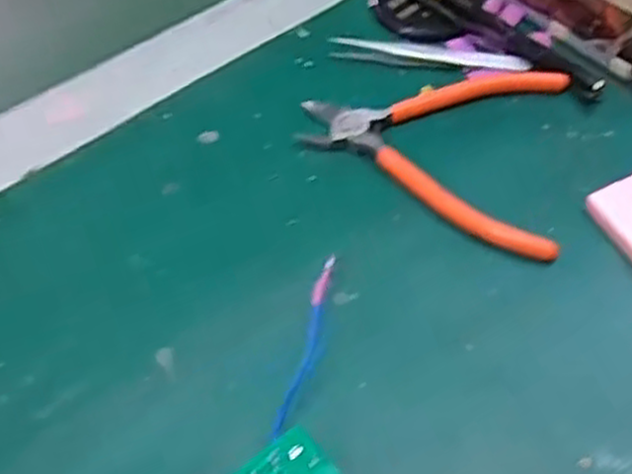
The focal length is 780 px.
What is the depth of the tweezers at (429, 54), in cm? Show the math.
Edges: (327, 40), (532, 67)
Physical span across the view ≈ 12.0 cm
Apparent span = √((532 − 327)² + (67 − 40)²) = 207 px
Depth = focal length × physical span ÷ apparent span = 780 × 12.0 ÷ 207 = 45.2 cm
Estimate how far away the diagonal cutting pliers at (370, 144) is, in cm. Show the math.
Edges: (301, 103), (558, 256)
Physical span across the view ≈ 16.0 cm
Apparent span = √((558 − 301)² + (256 − 103)²) = 299 px
Depth = focal length × physical span ÷ apparent span = 780 × 16.0 ÷ 299 = 41.7 cm
